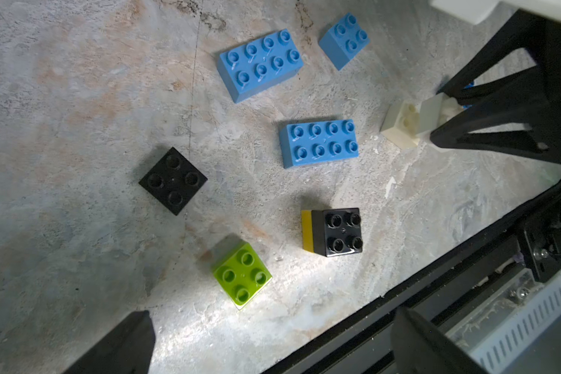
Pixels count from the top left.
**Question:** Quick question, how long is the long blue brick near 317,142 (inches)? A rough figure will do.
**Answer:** 3in

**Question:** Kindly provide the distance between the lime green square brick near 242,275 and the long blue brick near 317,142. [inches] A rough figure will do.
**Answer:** 4in

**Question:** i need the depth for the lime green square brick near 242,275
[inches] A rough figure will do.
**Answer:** 7in

